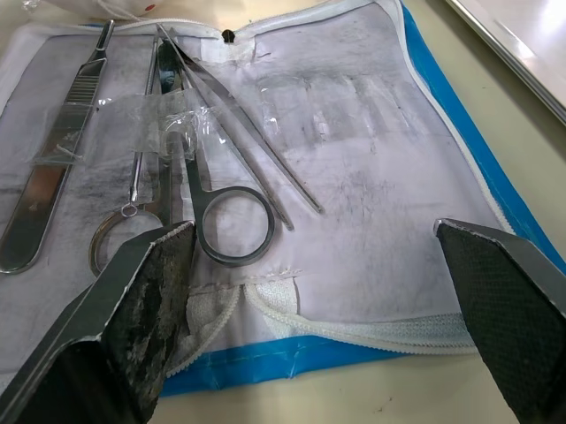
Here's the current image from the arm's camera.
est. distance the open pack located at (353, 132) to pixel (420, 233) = 4.0 cm
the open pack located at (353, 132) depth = 11.2 cm
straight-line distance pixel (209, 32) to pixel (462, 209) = 12.6 cm
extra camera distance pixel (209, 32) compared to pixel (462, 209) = 5.7 cm
